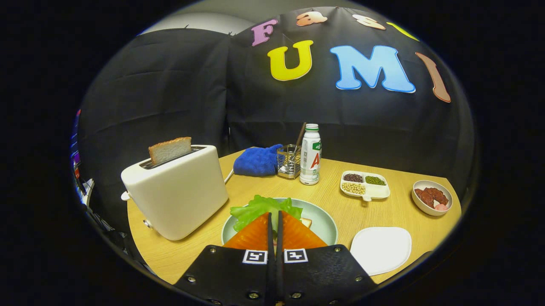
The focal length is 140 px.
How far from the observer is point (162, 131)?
63.3 cm

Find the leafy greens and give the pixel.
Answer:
(259, 208)

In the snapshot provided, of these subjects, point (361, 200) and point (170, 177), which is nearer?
point (170, 177)

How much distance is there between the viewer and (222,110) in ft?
3.159

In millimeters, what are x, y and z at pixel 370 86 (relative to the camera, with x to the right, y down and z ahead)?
(374, -327, 385)

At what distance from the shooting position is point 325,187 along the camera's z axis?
0.401 metres

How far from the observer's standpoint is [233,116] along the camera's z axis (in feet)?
3.088

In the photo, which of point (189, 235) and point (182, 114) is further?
point (182, 114)

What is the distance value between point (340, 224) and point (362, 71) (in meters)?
0.621

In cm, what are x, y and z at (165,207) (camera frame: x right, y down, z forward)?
(-18.4, 9.4, 16.3)

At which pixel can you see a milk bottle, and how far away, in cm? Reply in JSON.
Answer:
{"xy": [311, 155], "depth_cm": 38.6}

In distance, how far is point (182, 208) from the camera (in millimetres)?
196

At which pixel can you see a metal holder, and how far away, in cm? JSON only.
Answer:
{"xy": [289, 160], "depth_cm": 45.4}

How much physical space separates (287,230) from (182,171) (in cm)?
20.4

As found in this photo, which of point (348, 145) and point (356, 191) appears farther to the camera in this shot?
point (348, 145)

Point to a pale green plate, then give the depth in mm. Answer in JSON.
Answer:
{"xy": [323, 221], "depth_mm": 238}

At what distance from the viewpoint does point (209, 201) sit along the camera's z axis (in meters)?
0.268

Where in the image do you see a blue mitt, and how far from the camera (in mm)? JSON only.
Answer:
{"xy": [257, 161], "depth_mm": 491}

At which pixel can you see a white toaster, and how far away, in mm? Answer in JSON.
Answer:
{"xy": [179, 195], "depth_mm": 192}

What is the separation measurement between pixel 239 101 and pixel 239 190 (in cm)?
74.1

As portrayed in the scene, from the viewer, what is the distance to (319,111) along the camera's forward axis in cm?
57.1

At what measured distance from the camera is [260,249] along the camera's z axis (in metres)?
0.073

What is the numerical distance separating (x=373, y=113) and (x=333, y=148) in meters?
0.258
